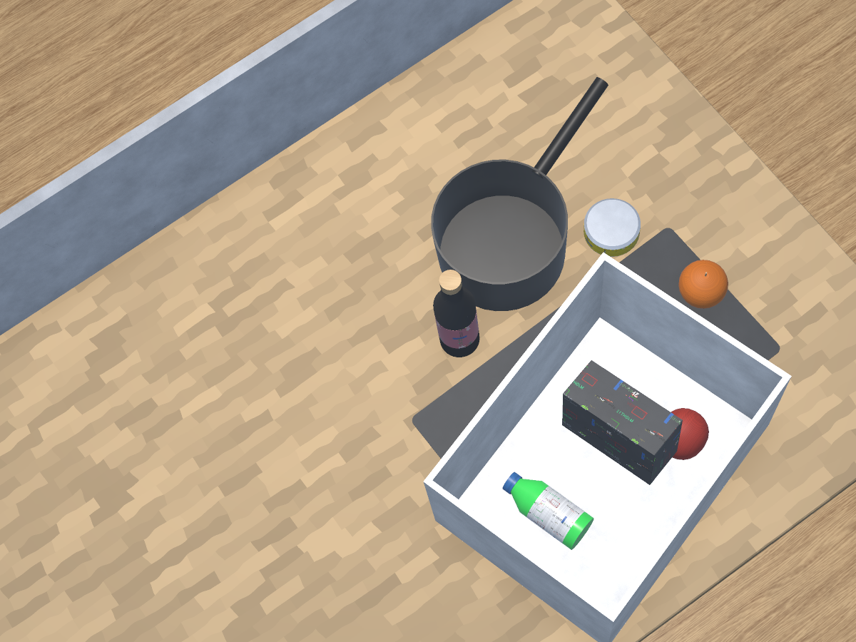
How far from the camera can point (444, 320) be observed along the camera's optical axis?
2102 mm

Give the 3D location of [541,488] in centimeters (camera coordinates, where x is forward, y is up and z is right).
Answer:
(209.4, -23.5, 15.8)

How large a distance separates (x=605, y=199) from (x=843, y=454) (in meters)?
0.513

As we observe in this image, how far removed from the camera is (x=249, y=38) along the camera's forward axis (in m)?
3.309

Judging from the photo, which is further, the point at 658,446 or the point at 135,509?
the point at 135,509

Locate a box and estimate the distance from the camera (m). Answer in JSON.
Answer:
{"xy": [620, 421], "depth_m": 1.990}

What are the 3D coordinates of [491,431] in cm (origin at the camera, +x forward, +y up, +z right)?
(206.8, -15.2, 8.8)

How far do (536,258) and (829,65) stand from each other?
1218 mm

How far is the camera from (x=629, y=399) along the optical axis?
200.5cm

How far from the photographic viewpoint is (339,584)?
212.4cm

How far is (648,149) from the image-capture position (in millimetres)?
2331

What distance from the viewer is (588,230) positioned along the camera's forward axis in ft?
7.387

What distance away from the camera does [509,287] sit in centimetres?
216.2

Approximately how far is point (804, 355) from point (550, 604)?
52.6 cm

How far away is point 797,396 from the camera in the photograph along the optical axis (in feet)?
7.125

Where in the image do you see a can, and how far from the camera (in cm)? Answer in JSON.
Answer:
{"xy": [612, 227], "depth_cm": 225.0}

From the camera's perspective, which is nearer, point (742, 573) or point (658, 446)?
point (658, 446)

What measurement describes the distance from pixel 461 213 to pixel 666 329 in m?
0.400

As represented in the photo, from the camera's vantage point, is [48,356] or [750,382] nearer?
[750,382]
